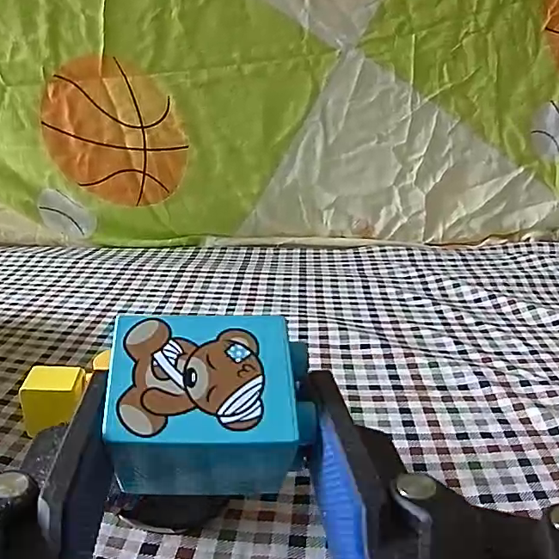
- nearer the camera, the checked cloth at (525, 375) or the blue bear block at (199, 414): the blue bear block
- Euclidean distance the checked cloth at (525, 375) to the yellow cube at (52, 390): 11 in
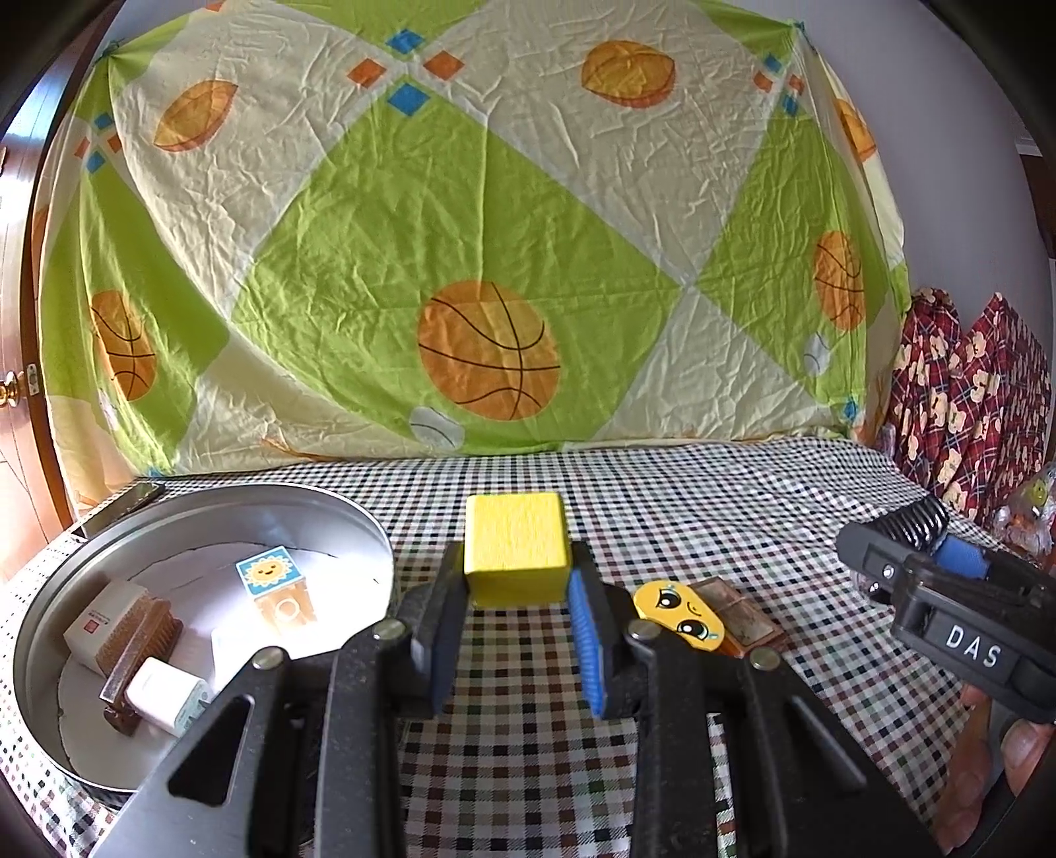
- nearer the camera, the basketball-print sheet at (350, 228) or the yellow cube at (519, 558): the yellow cube
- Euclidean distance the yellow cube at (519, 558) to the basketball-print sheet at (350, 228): 16 in
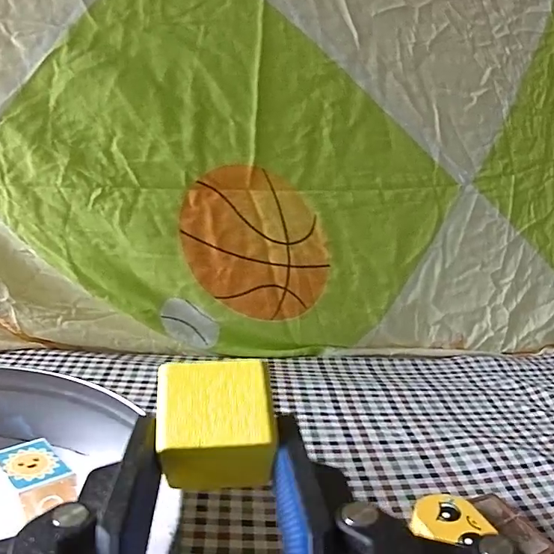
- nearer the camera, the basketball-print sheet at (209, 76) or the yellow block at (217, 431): the yellow block
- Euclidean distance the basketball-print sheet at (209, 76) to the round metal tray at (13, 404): 13 in
